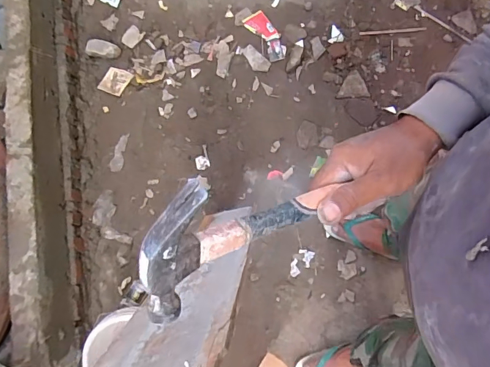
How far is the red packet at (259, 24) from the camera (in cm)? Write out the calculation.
Edge pixels: (251, 14), (270, 40)
Physical span: about 12.5 cm
Span in the image = sqrt((270 - 251)^2 + (40 - 14)^2) = 32 px
Focal length: about 420 px
Depth = focal length * physical span / span in the image = 420 * 12.5 / 32 = 164.1 cm
